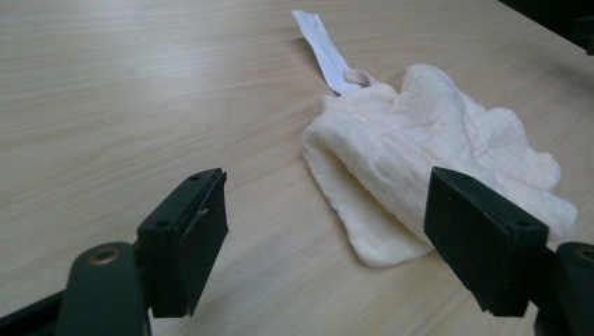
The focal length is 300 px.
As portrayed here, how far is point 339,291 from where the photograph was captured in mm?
144

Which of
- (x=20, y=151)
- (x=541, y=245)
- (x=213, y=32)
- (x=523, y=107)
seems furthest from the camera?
(x=523, y=107)

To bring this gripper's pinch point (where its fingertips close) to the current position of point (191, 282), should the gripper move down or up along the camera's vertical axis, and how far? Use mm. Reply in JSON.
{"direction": "down", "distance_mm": 20}

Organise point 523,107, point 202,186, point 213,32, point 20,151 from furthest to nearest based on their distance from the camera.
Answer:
point 523,107 > point 213,32 > point 20,151 > point 202,186

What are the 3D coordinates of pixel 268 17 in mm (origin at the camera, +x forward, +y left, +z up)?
(287, 26, 143)

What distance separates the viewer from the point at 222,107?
0.652 feet

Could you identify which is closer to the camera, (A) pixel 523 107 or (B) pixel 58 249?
(B) pixel 58 249

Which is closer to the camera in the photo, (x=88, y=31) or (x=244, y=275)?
(x=244, y=275)

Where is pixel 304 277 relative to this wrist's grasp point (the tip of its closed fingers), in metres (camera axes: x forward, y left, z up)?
(0.031, 0.006, -0.046)

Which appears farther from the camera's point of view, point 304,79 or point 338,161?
point 304,79

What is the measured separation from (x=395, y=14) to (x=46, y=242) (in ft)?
1.323

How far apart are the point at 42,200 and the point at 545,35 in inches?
26.23

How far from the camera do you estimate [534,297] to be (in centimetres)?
6.4

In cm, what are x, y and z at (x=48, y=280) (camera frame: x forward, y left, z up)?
(11.7, 9.6, -4.4)

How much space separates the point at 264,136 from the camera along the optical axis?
192 mm

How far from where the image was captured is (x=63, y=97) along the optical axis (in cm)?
17.2

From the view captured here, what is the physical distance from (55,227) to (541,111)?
0.413m

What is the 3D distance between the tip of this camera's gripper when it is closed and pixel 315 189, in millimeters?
65

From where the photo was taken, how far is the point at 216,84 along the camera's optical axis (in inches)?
8.28

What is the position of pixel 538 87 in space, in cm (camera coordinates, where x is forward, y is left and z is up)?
(35.1, -28.4, 9.3)

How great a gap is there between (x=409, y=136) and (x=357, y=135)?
1.19 inches

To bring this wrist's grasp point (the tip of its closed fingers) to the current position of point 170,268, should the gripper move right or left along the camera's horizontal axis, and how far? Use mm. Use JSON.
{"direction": "left", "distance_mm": 38}

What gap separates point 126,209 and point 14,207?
0.143ft

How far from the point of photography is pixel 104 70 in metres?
0.192

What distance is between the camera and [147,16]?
240 mm

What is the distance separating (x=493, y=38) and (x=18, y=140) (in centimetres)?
51.6

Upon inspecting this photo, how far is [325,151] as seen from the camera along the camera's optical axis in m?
0.191
